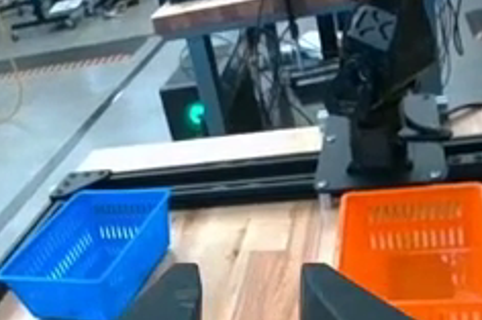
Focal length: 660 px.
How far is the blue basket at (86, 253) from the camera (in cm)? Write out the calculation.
Real size ~ 17.0 cm
Edges: (34, 315), (161, 188)
Size in pixels = sqrt((161 - 34)**2 + (315 - 188)**2) = 180 px
Depth = focal length * real size / size in pixels = 660 * 17.0 / 180 = 62.3 cm
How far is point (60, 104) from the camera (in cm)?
405.1
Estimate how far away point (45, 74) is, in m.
4.737
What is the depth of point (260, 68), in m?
2.629
